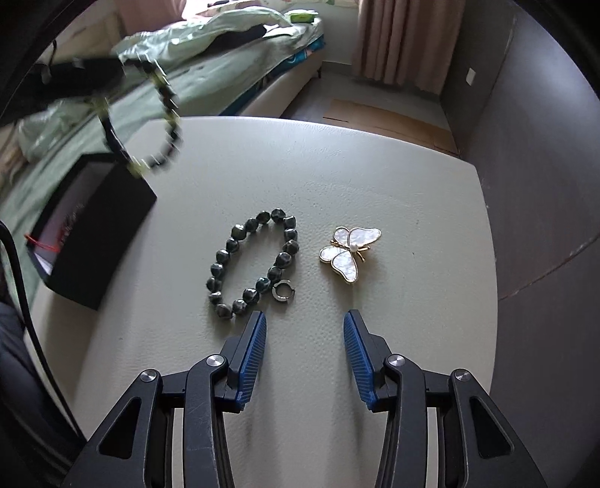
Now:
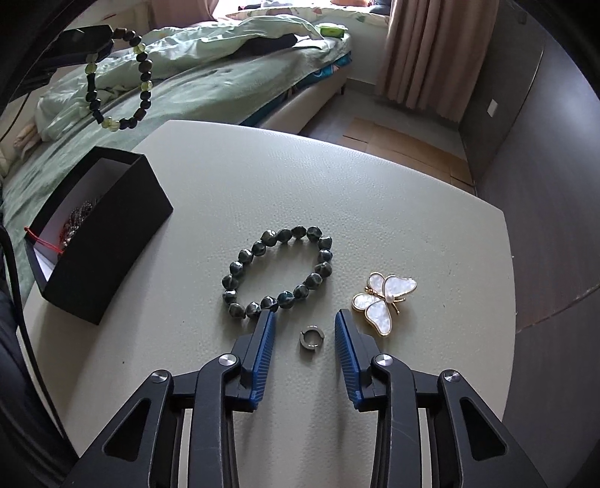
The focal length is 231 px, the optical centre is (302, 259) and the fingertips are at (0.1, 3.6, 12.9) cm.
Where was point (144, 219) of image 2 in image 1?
[131, 211]
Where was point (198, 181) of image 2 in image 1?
[178, 170]
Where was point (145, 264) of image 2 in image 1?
[135, 251]
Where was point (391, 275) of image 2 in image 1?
[355, 228]
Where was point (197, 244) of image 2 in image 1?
[181, 227]
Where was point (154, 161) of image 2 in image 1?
[138, 159]
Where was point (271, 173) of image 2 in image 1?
[245, 155]
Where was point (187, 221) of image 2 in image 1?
[170, 207]
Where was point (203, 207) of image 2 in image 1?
[184, 192]
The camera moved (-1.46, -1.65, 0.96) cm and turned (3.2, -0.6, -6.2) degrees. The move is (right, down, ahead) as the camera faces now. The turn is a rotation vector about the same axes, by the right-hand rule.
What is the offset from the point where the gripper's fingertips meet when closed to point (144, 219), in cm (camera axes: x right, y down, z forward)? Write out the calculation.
Same point in image 1: (131, 211)
Lens distortion: too large to triangulate
Depth by eye ≈ 14.5 cm
Right of the camera ≈ -12.0 cm
Down from the camera ≈ -3.0 cm
Offset = (right, down, depth) - fingertips = (-12.0, -3.0, 14.5) - (0.1, 3.6, 12.9) = (-12.1, -6.6, 1.6) cm
Is that point where the fingertips would close? no
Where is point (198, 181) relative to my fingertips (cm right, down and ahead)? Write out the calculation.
Same point in image 1: (178, 170)
Lens distortion: too large to triangulate
Depth by eye ≈ 18.4 cm
Right of the camera ≈ -9.3 cm
Down from the camera ≈ -7.0 cm
Offset = (right, down, depth) - fingertips = (-9.3, -7.0, 18.4) - (0.1, 3.6, 12.9) = (-9.4, -10.6, 5.5) cm
Is that point where the fingertips would close? no
